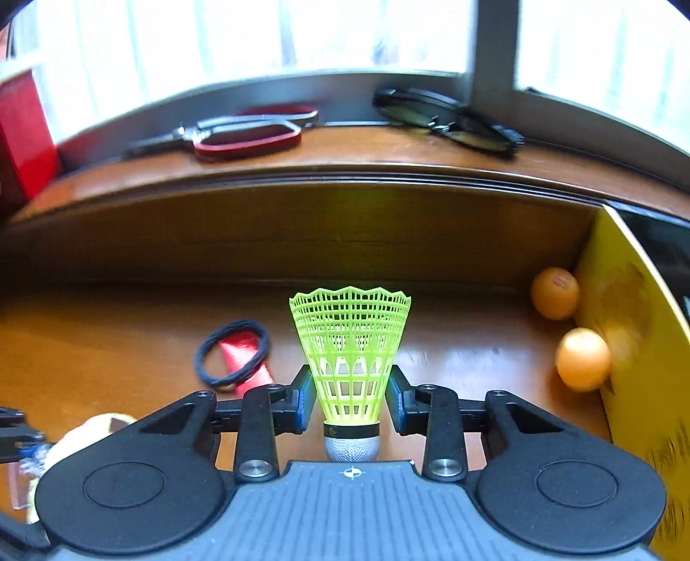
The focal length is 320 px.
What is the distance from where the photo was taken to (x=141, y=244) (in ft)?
0.88

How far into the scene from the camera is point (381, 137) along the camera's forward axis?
0.25 m

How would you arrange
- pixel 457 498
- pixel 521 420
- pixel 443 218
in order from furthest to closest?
pixel 443 218
pixel 521 420
pixel 457 498

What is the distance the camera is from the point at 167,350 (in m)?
0.23

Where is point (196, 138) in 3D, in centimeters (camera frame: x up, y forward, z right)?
(14.5, 25.0, -14.4)

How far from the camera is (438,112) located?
266mm

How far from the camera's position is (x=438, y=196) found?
215mm

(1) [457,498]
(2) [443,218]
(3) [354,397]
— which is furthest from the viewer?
(2) [443,218]

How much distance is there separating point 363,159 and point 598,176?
0.22 meters

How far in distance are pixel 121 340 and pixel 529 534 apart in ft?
1.00

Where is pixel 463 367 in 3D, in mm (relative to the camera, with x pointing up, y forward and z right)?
(-50, 209, 77)

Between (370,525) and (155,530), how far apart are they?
0.111ft

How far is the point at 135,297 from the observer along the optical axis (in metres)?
0.27

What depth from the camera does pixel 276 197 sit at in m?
0.22

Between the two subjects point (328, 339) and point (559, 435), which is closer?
point (559, 435)

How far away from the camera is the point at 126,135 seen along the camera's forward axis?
0.33 metres

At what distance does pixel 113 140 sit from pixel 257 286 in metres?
0.34

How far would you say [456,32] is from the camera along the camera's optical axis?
23.8 cm

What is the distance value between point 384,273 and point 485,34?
0.25 m

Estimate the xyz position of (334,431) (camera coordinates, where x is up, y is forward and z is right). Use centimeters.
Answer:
(-5.1, 11.2, -0.6)

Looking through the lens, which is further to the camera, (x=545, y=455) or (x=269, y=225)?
(x=269, y=225)

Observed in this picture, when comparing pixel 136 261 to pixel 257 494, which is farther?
pixel 136 261

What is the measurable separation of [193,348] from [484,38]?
37.2 centimetres
